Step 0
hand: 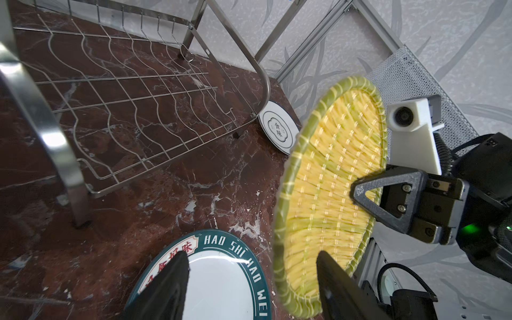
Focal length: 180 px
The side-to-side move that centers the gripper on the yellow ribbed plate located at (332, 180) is seven centimetres right.
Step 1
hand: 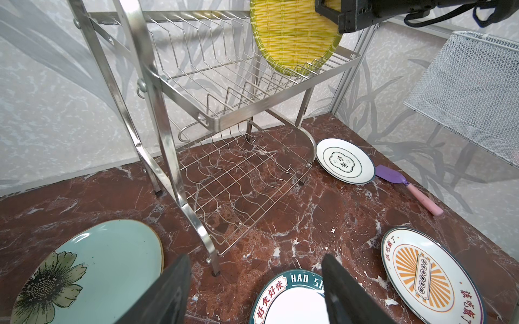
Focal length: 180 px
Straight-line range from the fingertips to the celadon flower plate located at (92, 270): thirty-nine centimetres.
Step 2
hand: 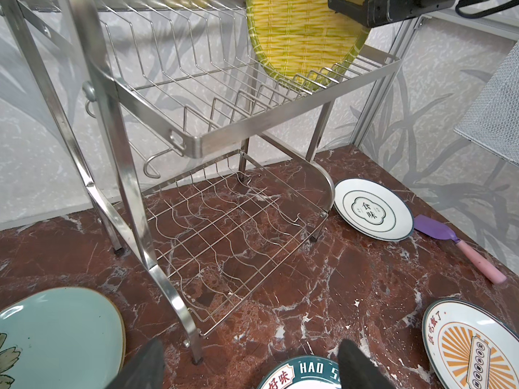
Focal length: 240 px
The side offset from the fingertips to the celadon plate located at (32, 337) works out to thirty centimetres left.
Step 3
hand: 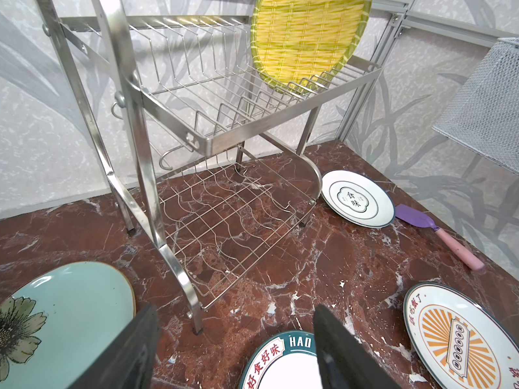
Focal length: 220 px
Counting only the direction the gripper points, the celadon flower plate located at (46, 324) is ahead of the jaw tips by fifteen centimetres.
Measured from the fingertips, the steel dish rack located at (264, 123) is twelve centimetres away.
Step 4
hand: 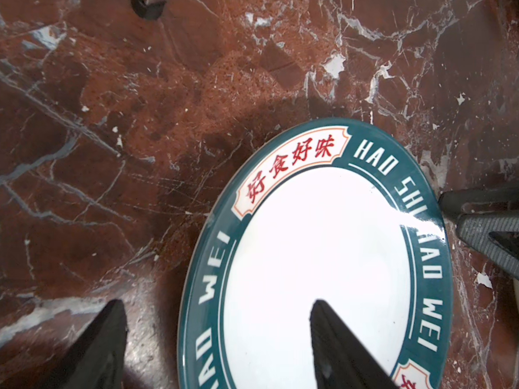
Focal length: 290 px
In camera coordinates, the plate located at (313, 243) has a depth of eighteen centimetres.
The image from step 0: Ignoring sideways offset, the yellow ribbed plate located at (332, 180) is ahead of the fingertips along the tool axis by seven centimetres.
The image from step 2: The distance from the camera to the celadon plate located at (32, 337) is thirty-three centimetres.
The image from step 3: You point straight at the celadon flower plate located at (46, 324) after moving twenty-eight centimetres left and twenty-two centimetres down.
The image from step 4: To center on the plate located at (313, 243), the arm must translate right.
